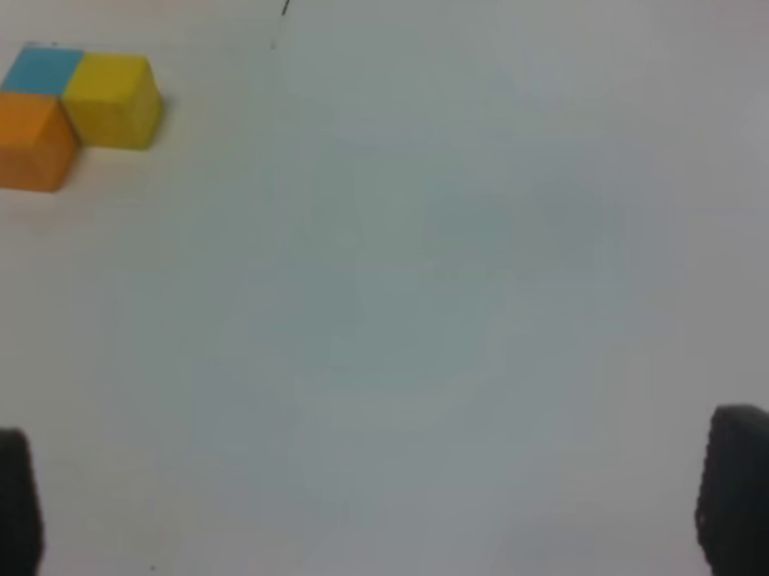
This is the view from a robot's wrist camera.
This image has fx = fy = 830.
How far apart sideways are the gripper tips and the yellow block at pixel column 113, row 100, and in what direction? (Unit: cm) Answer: For the yellow block at pixel column 113, row 100: 11.3 centimeters left.
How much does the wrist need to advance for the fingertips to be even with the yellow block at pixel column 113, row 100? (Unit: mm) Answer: 362 millimeters from the fingertips.
